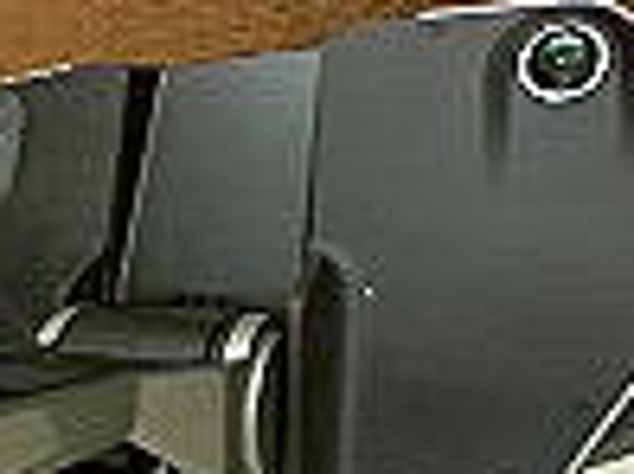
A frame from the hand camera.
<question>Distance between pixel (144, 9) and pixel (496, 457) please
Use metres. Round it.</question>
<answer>about 0.74 m</answer>
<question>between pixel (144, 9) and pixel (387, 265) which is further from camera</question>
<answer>pixel (144, 9)</answer>
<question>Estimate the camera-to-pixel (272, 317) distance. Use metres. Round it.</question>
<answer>about 0.39 m</answer>
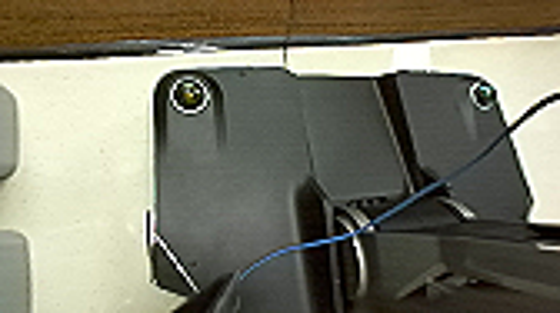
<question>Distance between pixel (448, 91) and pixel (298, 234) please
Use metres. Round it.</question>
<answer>about 0.41 m</answer>
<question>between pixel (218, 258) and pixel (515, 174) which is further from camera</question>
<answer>pixel (515, 174)</answer>
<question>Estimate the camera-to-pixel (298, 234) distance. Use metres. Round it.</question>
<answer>about 0.43 m</answer>
